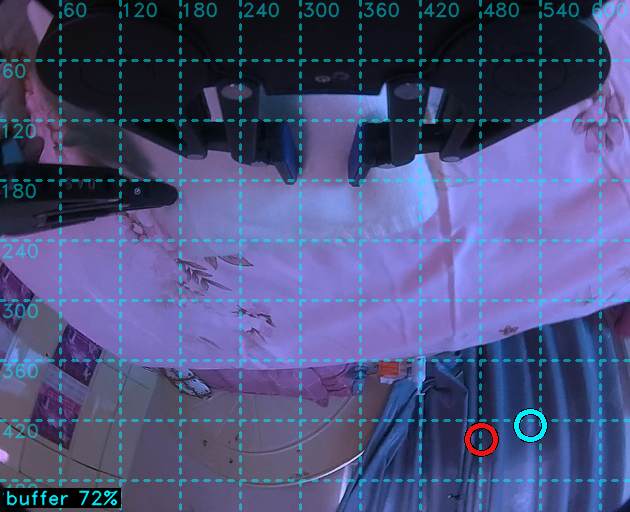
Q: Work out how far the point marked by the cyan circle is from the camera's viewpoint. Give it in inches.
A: 33
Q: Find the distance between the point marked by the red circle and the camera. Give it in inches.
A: 35
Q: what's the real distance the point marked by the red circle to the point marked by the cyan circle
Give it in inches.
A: 9
